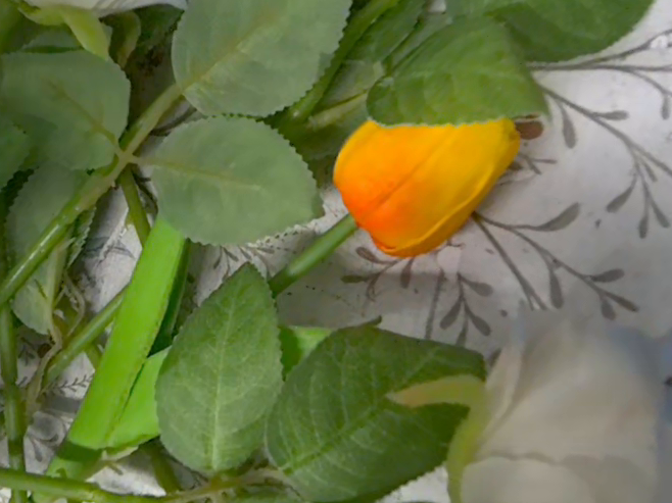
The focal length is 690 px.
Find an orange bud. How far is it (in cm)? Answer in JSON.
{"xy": [414, 175], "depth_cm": 16.4}
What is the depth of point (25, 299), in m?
0.21
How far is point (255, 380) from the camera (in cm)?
16.9
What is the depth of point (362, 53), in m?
0.18
